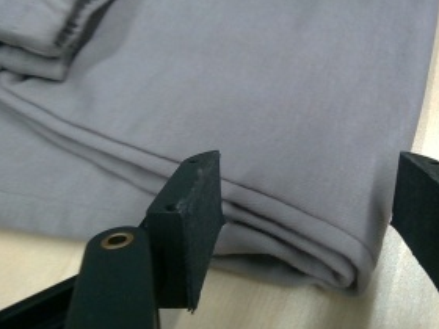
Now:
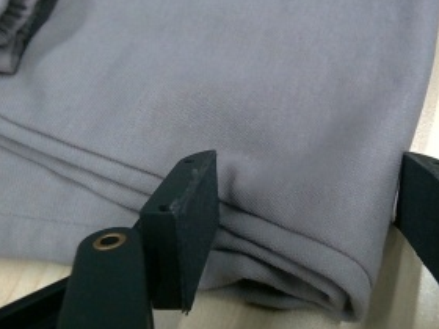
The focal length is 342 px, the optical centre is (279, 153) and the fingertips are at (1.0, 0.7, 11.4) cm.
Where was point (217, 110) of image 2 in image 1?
[240, 121]
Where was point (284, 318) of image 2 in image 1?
[295, 295]
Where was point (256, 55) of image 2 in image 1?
[275, 76]
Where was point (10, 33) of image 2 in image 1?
[63, 47]
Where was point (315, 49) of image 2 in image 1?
[325, 74]
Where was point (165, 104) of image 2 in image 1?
[196, 112]
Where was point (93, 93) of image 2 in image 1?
[133, 101]
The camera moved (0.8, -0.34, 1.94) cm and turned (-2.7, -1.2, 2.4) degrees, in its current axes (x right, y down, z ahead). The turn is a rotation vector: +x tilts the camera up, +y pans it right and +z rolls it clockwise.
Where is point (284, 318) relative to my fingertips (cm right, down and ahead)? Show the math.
Match in image 1: (295, 295)
Lens distortion: small
With the camera's turn undone = (295, 295) rotated by (2.7, 1.2, -2.4) degrees = (307, 276)
Disparity in y = 276 - 318 = -42 px
Pixels from centre = 276 - 153 = 123 px
Depth = (focal length × move down - pixels from centre × move ahead) / disparity = (342 × (-0.34) - 123 × 1.94) / (-42) = (-116.28 - 238.62) / (-42) = -354.9 / (-42) = 8.4 cm
Right of the camera = (x - centre x) × depth / focal length = (284 - 279) × 8.4 / 342 = 0.1 cm
Down from the camera = (y - centre y) × depth / focal length = (318 - 153) × 8.4 / 342 = 4.1 cm
Offset = (right, down, depth) - fingertips = (0.1, 4.1, 8.4) - (1.0, 0.7, 11.4) = (-0.9, 3.4, -3.0) cm
Between the fingers? no
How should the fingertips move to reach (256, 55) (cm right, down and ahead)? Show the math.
Match in image 1: (275, 76)
Lens distortion: small
With the camera's turn undone = (275, 76) rotated by (2.7, 1.2, -2.4) degrees = (279, 59)
Disparity in x = 279 - 256 = 23 px
Pixels from centre = 279 - 279 = 0 px
Depth = (focal length × move right - pixels from centre × move ahead) / disparity = (342 × 0.8 - 0 × 1.94) / 23 = (273.6 - 0) / 23 = 273.6 / 23 = 11.9 cm
Right of the camera = (x - centre x) × depth / focal length = (256 - 279) × 11.9 / 342 = -0.8 cm
Down from the camera = (y - centre y) × depth / focal length = (55 - 153) × 11.9 / 342 = -3.4 cm
Offset = (right, down, depth) - fingertips = (-0.8, -3.4, 11.9) - (1.0, 0.7, 11.4) = (-1.8, -4.1, 0.5) cm
Between the fingers? no
